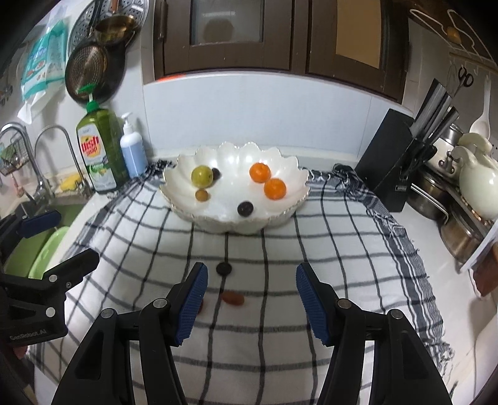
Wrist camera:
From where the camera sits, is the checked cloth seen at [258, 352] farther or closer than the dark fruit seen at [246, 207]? Closer.
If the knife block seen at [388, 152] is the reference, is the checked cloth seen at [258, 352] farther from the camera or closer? Closer.
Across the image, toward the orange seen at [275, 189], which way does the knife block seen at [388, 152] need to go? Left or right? Left.
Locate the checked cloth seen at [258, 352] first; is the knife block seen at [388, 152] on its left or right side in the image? Right.
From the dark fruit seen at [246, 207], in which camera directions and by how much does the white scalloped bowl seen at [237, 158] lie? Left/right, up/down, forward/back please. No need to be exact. 0.03 m to the left / 0.13 m up / 0.12 m forward.
